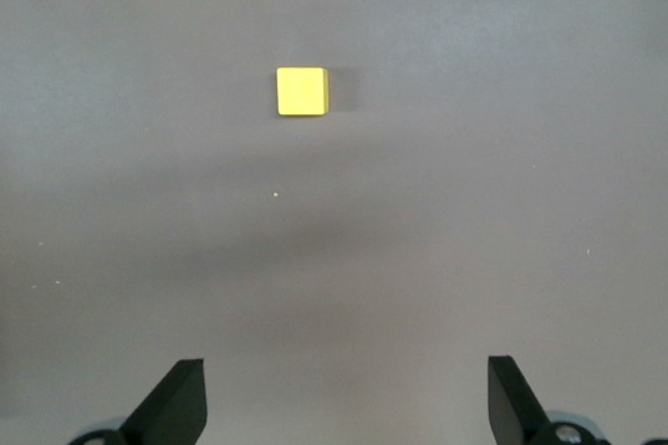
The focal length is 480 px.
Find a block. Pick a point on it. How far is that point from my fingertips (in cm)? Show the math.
Where the fingertips would meet: at (347, 366), depth ≈ 16.4 cm
Block: at (302, 91), depth ≈ 50.9 cm
Forward = object depth - fingertip depth = 50.9 - 16.4 = 34.5 cm
Right of the fingertips ≈ -6.9 cm
Down from the fingertips ≈ -16.5 cm
Straight-line distance = √(forward² + right² + down²) = √(34.5² + (-6.9)² + (-16.5)²) = 38.9 cm
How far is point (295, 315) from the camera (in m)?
0.626
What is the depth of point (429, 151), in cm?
57.3
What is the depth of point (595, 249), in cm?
59.0
